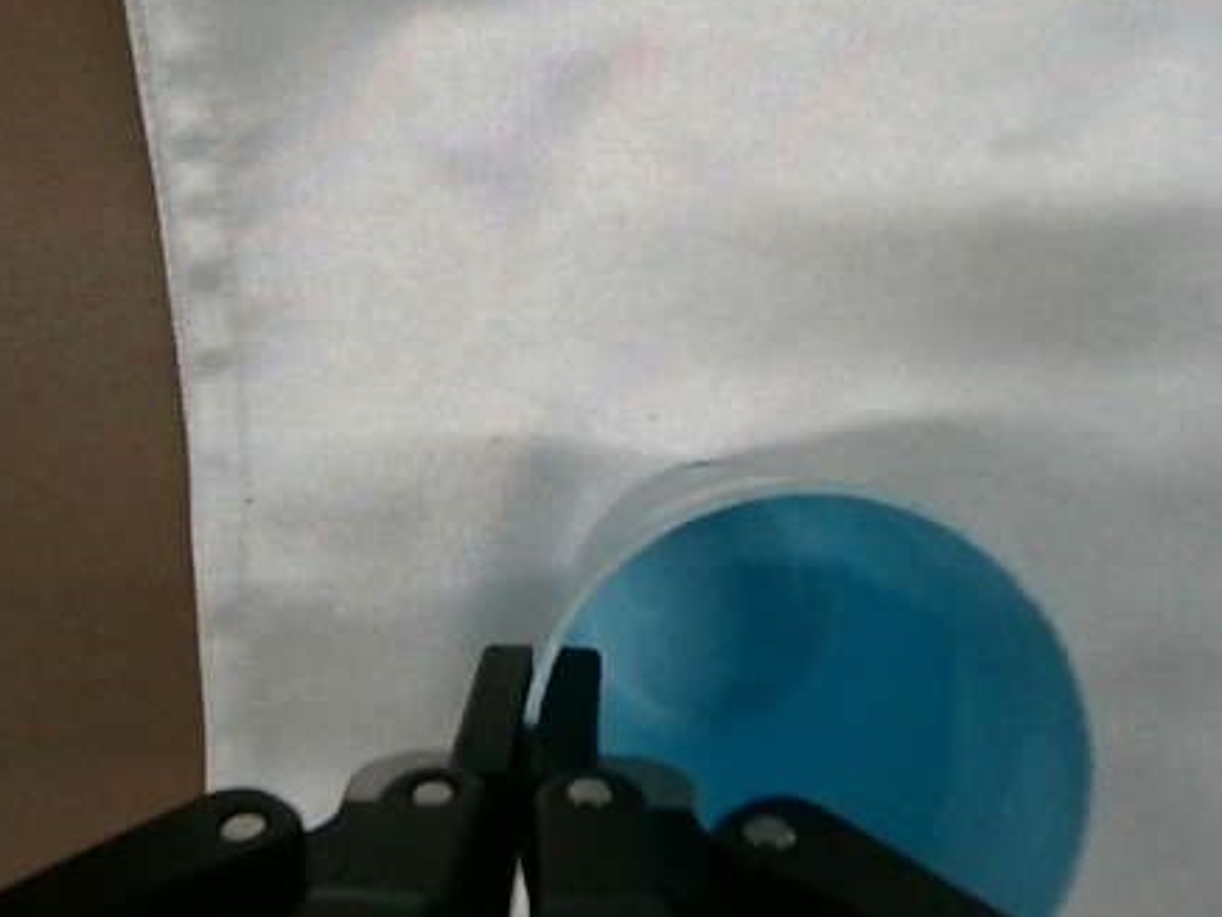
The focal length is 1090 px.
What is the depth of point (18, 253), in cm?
21.6
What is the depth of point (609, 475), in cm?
21.6
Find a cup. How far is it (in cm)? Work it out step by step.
Location: (850, 716)
Endpoints: (592, 595), (1090, 759)
Apparent span = √((1090 − 592)² + (759 − 595)²) = 524 px
Real span ≈ 9.5 cm
Distance from the camera = focal length × real span ÷ apparent span = 1090 × 9.5 ÷ 524 = 19.8 cm
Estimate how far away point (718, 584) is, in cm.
22.2
